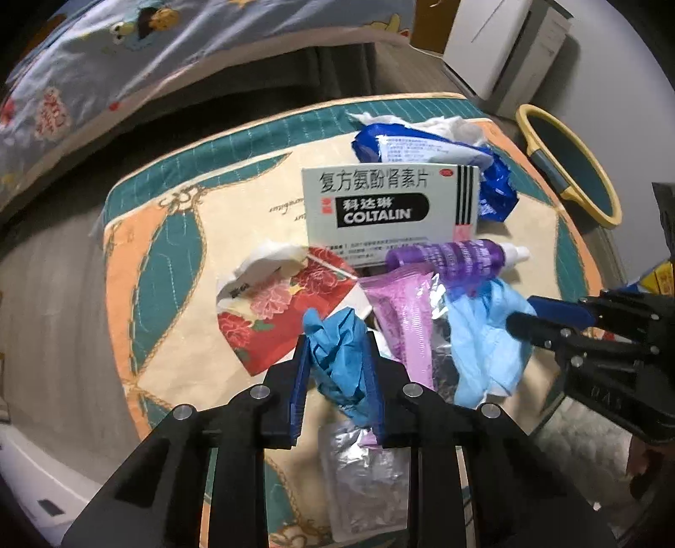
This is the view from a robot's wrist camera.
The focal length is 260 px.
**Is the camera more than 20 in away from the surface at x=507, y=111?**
yes

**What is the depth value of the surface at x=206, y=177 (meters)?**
about 0.210 m

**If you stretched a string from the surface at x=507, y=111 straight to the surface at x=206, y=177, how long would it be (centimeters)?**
about 106.7 cm

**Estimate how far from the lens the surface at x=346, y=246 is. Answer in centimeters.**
about 17.0 cm

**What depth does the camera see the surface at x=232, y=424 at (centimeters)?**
about 6.1 cm

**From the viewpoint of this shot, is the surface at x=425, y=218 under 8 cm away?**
no

